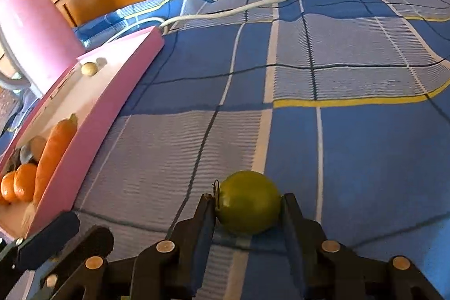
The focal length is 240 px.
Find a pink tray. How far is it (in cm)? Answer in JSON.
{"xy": [140, 49], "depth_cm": 24.8}
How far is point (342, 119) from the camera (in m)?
0.158
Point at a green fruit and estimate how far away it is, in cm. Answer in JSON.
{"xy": [248, 205], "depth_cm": 10.4}
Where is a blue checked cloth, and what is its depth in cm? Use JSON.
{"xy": [409, 116], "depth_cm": 14.3}
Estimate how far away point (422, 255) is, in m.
0.080
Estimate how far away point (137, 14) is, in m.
0.422
